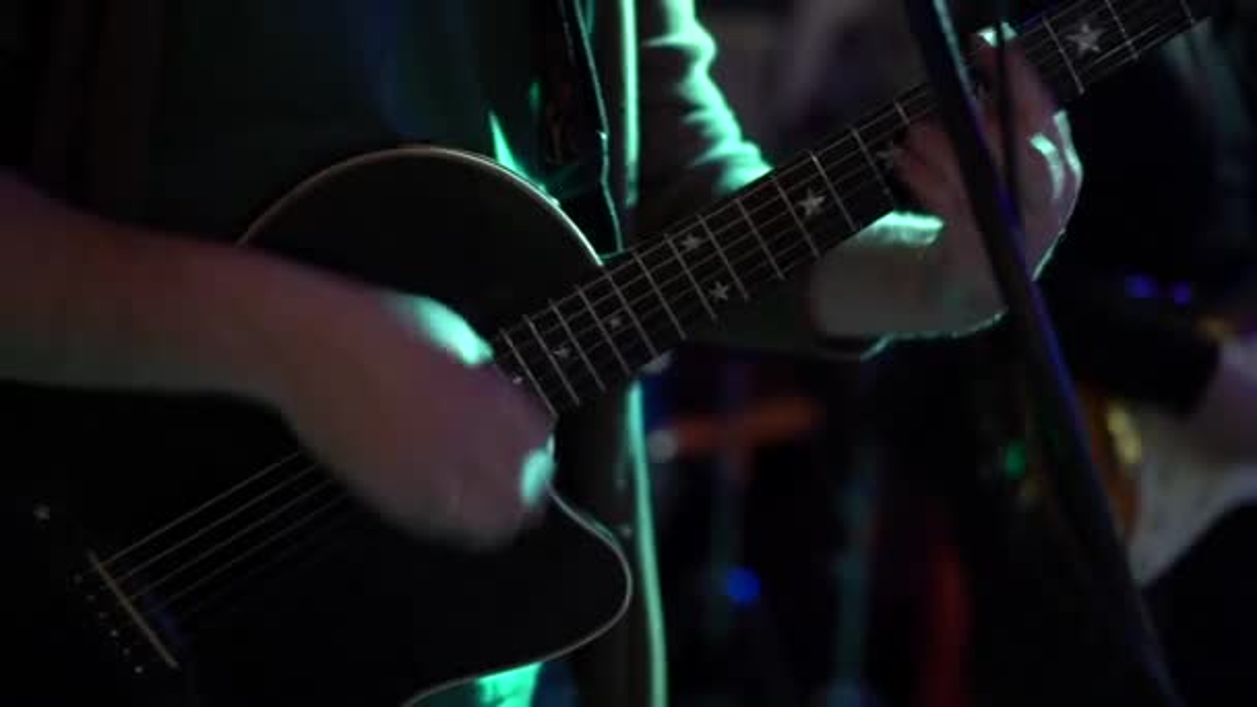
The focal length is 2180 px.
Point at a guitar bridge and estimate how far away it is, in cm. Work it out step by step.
Location: (125, 623)
Endpoints: (87, 552), (170, 668)
Apparent size = √((170 − 87)² + (668 − 552)²) = 143 px
Actual size ≈ 7.7 cm
Depth = focal length × actual size / apparent size = 2180 × 7.7 / 143 = 117.4 cm
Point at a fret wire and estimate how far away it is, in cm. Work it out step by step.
Location: (604, 331)
Endpoints: (577, 288), (629, 373)
Apparent size = √((629 − 577)² + (373 − 288)²) = 100 px
Actual size ≈ 5.8 cm
Depth = focal length × actual size / apparent size = 2180 × 5.8 / 100 = 126.4 cm
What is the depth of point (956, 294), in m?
1.383
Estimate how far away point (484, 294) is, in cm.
124.7
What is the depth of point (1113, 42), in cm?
137.7
